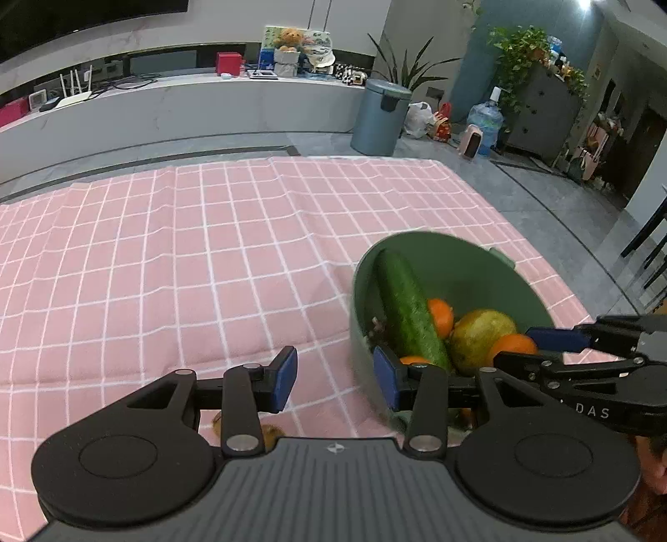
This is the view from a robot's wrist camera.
[request] The surface at (243, 41) vs the green colander at (467, 259): is the first one farther from the camera?
[reply] yes
[request] Estimate how far from the lens the surface at (222, 362) is.
[reply] 241 mm
[request] Checking: how far is the surface at (483, 255) from my camera right now?
[reply] 287 mm
[request] What distance is there between the green colander at (467, 259) and the surface at (222, 362)?
[reply] 249 mm
[request] camera to the surface at (336, 196) distance pls
[reply] 447 mm
[request] What is the direct line distance between the surface at (336, 196) and the surface at (559, 144)?
[reply] 3273 mm
[request] How far back from the lens is the surface at (559, 144)?
[reply] 2375 mm
[request] Which of the surface at (117, 86) and the surface at (477, 316) is the camera farther from?
[reply] the surface at (117, 86)
